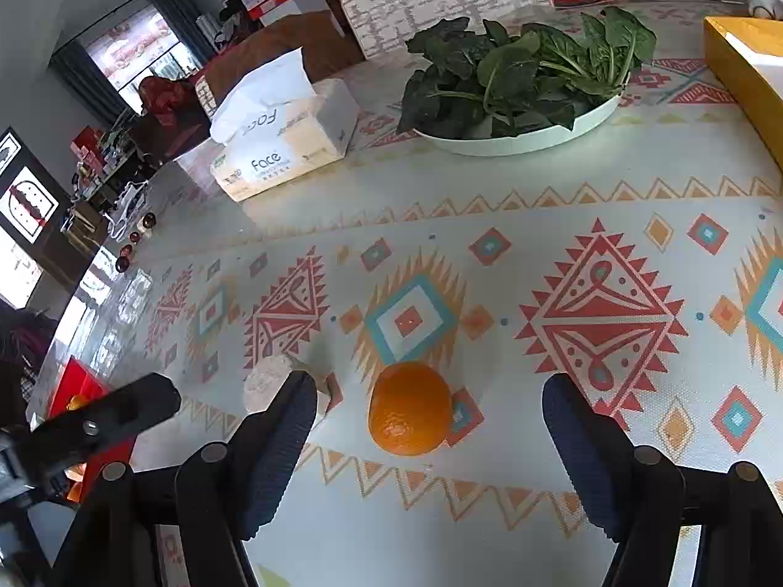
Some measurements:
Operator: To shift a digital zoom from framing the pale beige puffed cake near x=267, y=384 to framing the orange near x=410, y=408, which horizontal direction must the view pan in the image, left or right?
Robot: Right
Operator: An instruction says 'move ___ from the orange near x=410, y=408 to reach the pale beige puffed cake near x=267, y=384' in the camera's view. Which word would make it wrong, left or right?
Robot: Right
